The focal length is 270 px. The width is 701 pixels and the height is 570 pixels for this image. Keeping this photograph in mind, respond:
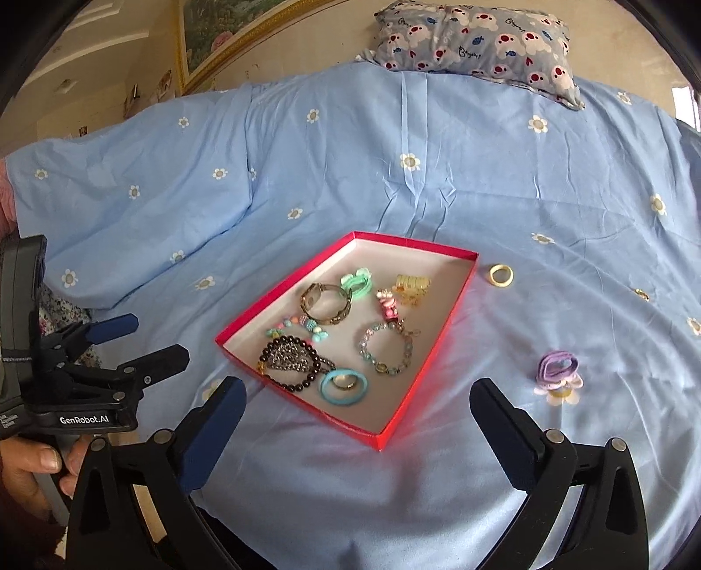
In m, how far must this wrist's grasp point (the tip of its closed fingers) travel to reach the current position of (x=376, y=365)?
0.118

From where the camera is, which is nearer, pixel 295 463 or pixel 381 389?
pixel 295 463

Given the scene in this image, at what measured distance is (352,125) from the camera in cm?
57.4

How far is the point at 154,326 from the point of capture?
1.294ft

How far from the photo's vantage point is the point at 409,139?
1.743 feet

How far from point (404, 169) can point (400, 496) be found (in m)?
0.583

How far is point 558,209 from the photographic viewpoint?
0.397 meters

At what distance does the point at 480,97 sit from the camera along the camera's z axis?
0.437 meters

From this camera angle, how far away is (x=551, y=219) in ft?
1.309

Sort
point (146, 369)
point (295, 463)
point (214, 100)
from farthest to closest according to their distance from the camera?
point (214, 100) → point (295, 463) → point (146, 369)

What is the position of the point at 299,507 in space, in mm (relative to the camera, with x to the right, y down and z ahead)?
(-38, 139, 140)

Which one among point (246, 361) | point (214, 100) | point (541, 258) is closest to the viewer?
point (246, 361)

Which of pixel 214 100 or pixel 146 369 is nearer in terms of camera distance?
pixel 146 369

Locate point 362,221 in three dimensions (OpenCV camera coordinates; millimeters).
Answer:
(15, -177, 582)

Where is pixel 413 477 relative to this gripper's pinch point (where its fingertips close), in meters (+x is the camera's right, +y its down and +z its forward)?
(0.038, 0.082, 0.022)

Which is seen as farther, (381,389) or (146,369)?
(381,389)

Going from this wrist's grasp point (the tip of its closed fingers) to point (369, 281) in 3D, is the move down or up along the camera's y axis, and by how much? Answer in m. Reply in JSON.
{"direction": "up", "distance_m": 0.063}

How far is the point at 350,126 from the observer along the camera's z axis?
0.577m

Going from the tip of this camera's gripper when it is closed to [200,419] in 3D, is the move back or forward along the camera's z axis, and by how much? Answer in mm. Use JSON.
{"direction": "back", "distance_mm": 58}

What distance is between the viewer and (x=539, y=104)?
377 mm

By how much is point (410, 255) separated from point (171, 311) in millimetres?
440

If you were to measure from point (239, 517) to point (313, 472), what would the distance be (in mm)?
69

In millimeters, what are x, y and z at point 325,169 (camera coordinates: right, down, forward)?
(-80, -348, 648)

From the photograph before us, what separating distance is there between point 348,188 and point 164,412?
1.946ft

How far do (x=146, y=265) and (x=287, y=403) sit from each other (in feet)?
2.029

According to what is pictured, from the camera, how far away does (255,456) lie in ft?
0.584

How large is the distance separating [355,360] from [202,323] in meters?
0.249
